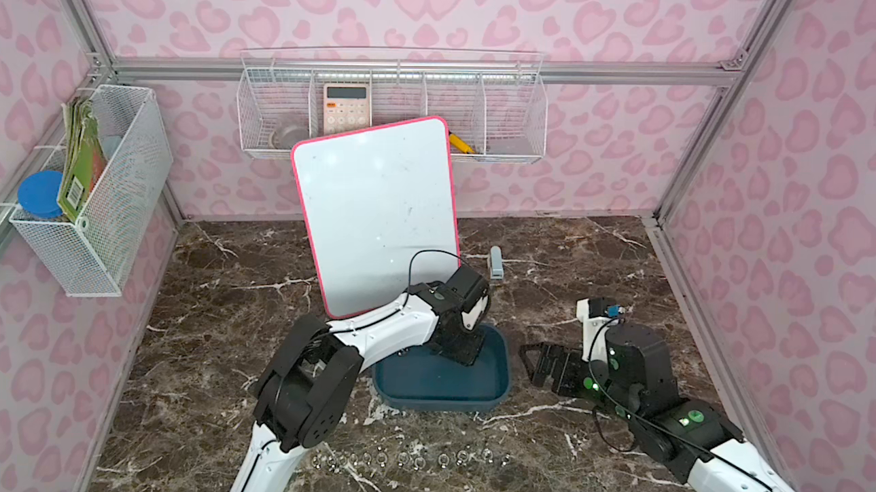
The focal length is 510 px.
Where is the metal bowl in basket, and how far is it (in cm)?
(283, 138), 94.7 cm
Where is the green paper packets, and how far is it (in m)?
(92, 167), 0.747 m
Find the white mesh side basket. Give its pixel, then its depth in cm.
(95, 254), 74.2 cm
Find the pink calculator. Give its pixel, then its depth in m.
(346, 106), 0.961 m
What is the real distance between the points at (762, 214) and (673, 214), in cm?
28.2
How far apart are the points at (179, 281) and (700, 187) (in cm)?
118.2
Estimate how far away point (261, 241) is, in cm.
119.6
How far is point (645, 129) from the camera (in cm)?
109.5
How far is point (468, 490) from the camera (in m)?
0.835
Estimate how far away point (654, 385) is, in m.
0.590
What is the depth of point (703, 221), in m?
1.133
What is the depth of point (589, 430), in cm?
89.4
